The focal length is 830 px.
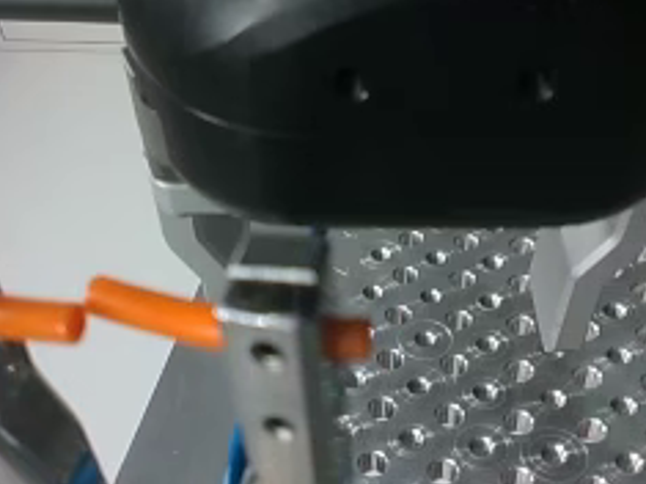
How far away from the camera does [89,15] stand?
0.58 meters

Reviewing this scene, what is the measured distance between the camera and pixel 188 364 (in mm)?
269

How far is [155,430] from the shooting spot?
0.820ft

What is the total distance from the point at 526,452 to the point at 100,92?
1.70m

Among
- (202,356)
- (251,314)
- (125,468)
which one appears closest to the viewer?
(251,314)

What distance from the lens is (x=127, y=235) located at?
1461 millimetres

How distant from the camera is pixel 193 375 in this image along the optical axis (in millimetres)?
265

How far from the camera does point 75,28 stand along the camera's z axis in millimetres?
1866

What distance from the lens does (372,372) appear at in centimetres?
25.9

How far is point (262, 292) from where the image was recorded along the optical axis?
4.6 centimetres

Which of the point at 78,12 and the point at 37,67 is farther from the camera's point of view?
the point at 37,67

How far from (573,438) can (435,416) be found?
0.04 m

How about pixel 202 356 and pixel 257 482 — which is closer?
pixel 257 482

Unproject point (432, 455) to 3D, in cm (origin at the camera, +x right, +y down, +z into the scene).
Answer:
(3.1, 6.1, 23.4)

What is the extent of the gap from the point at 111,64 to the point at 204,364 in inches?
68.22

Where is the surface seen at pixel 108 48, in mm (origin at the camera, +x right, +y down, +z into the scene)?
(-482, -435, 1923)

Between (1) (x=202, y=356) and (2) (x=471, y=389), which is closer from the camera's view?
(2) (x=471, y=389)

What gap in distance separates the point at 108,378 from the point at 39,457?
1.25 metres

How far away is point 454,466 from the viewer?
0.23 metres

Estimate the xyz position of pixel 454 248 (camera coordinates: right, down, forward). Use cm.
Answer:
(4.8, 0.3, 30.1)

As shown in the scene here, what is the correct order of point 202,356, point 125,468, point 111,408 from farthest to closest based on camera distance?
point 111,408 → point 202,356 → point 125,468
